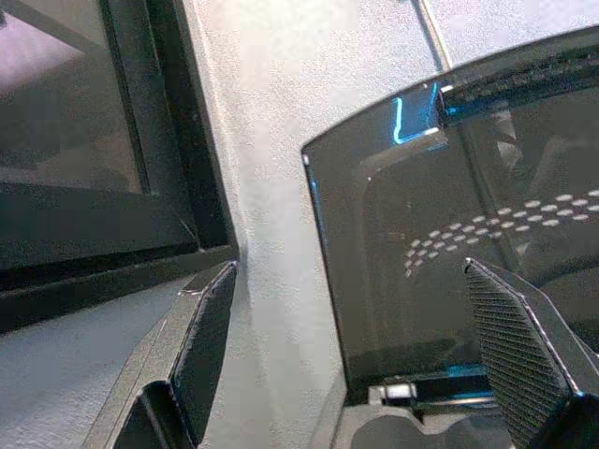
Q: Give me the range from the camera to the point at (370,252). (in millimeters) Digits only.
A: 415
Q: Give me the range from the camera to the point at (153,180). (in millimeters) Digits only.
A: 553
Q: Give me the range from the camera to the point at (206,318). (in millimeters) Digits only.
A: 84
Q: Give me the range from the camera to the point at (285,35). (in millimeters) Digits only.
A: 636
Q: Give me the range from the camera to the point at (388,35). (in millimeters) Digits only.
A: 583
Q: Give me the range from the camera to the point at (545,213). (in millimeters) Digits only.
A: 365
